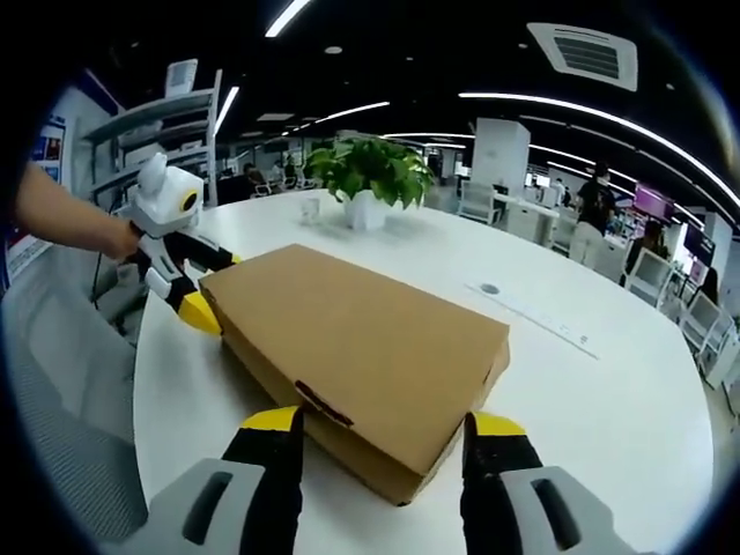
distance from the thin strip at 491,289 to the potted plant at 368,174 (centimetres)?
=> 43.3 centimetres
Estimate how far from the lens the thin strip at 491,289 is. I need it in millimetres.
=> 450 millimetres
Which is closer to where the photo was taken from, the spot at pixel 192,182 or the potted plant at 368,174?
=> the spot at pixel 192,182
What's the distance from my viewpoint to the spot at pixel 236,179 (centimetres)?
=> 218.2 centimetres
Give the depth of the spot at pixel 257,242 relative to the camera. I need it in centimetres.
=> 62.0 centimetres
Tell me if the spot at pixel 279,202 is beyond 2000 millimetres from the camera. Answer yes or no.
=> no
